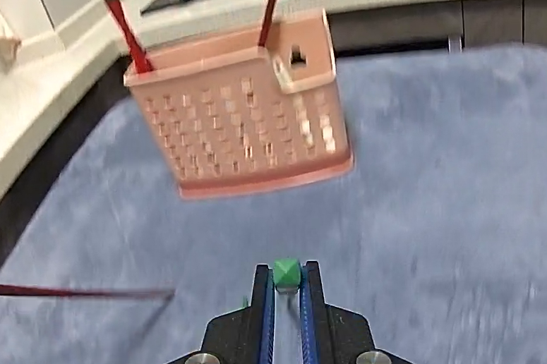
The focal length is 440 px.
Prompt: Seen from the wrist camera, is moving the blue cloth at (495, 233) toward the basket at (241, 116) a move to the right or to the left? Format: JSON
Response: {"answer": "left"}

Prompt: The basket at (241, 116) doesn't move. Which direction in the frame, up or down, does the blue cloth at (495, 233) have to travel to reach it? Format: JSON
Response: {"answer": "up"}

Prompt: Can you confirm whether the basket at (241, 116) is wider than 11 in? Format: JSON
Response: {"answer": false}

